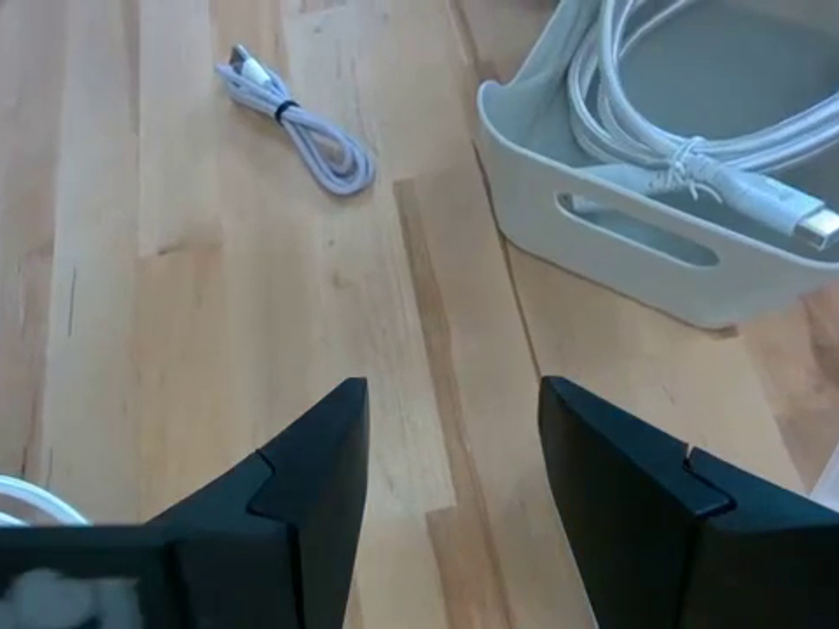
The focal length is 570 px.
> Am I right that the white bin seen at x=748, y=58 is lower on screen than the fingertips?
no
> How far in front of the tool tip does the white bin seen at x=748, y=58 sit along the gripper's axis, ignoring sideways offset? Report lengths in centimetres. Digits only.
21.8
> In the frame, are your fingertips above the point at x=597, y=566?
yes
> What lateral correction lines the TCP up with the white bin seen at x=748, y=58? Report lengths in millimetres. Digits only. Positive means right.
+158
